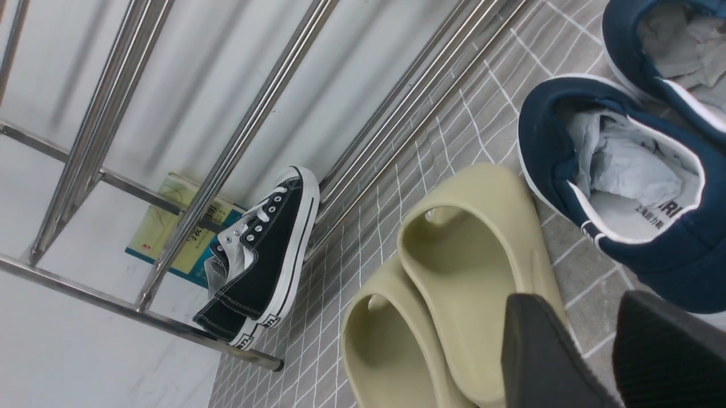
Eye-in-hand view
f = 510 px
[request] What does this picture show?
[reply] It shows a tilted view of footwear on a tiled floor, with a pair of black and white sneakers resting on a metal rack.
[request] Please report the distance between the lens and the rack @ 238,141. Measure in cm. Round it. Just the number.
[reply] 68
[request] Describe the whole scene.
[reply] The view is tilted, with a metal tube rack on the left holding a pair of black and white sneakers. On the tiled floor are a pair of pale yellow slides and a pair of dark blue shoes with crumpled, light-coloured material inside. Dark gripper fingers show at the bottom edge, and a pale wall and a yellow and teal printed item are in the background.
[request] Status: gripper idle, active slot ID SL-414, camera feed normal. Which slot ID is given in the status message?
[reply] SL-414
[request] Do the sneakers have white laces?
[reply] Yes, the sneakers have white laces.
